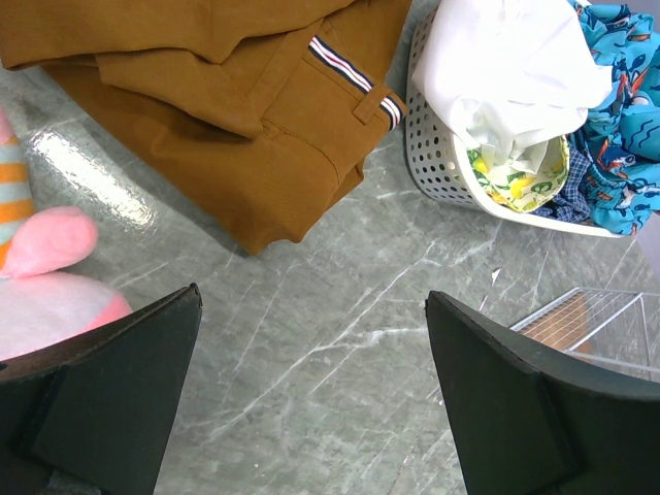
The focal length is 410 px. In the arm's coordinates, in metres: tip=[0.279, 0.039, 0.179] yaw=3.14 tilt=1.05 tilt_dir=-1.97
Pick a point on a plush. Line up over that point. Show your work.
Plush: pixel (48, 304)
Where the gripper would land: (190, 281)
Offset right in the picture ≈ -0.083 m
Offset up in the picture ≈ -0.007 m
Picture right, in the arm's axes = (cos(yaw), sin(yaw)) = (cos(3.14), sin(3.14)) = (-1.000, 0.002)
Picture up, in the arm's axes = (-sin(yaw), cos(yaw)) = (-0.002, -1.000)
Move = offset right * picture right + offset up * picture up = -0.083 * (-1.000, 0.002) + (-0.007) * (-0.002, -1.000) = (0.083, 0.007) m
Target = tip + move = (0.279, 0.039) + (0.083, 0.007) = (0.362, 0.046) m
Length of the move = sqrt(0.083^2 + 0.007^2) = 0.083 m
Lined up before the move (within 0.02 m)? 0.083 >= 0.02, so no
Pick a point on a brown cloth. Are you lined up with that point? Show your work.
Brown cloth: pixel (305, 62)
Where the gripper would land: (190, 281)
Offset right in the picture ≈ 0.064 m
Offset up in the picture ≈ 0.159 m
Picture right, in the arm's axes = (cos(yaw), sin(yaw)) = (cos(3.14), sin(3.14)) = (-1.000, 0.002)
Picture up, in the arm's axes = (-sin(yaw), cos(yaw)) = (-0.002, -1.000)
Move = offset right * picture right + offset up * picture up = 0.064 * (-1.000, 0.002) + 0.159 * (-0.002, -1.000) = (-0.064, -0.159) m
Target = tip + move = (0.279, 0.039) + (-0.064, -0.159) = (0.215, -0.120) m
Length of the move = sqrt((-0.064)^2 + (-0.159)^2) = 0.171 m
Lined up (within 0.02 m)? 0.171 >= 0.02, so no
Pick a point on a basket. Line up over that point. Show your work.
Basket: pixel (438, 164)
Where the gripper would land: (190, 281)
Offset right in the picture ≈ 0.192 m
Offset up in the picture ≈ 0.101 m
Picture right, in the arm's axes = (cos(yaw), sin(yaw)) = (cos(3.14), sin(3.14)) = (-1.000, 0.002)
Picture up, in the arm's axes = (-sin(yaw), cos(yaw)) = (-0.002, -1.000)
Move = offset right * picture right + offset up * picture up = 0.192 * (-1.000, 0.002) + 0.101 * (-0.002, -1.000) = (-0.192, -0.101) m
Target = tip + move = (0.279, 0.039) + (-0.192, -0.101) = (0.087, -0.062) m
Length of the move = sqrt((-0.192)^2 + (-0.101)^2) = 0.217 m
Lined up before the move (within 0.02 m)? 0.217 >= 0.02, so no
